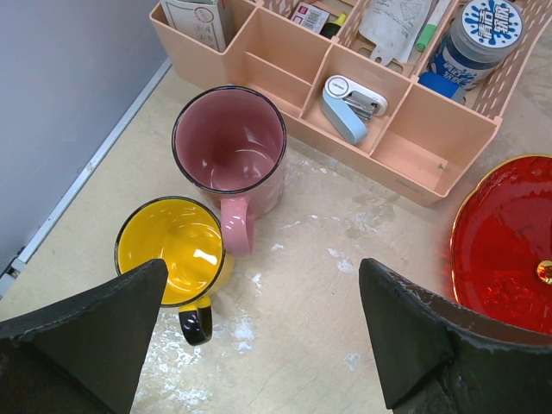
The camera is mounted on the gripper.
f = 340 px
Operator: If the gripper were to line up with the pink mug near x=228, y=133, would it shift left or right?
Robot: left
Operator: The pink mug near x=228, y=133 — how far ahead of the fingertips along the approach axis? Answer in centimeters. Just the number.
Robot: 18.5
